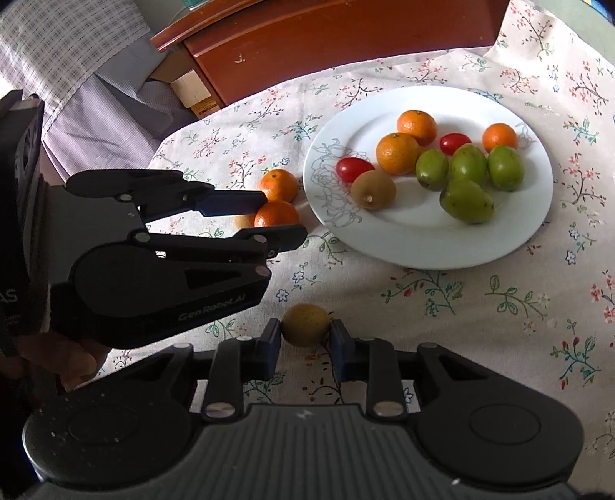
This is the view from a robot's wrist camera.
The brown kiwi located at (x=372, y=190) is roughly 1.1 inches across.
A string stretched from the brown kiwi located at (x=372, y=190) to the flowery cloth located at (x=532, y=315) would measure 5.2 inches.
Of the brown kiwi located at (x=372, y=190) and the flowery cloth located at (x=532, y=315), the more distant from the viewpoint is the brown kiwi.
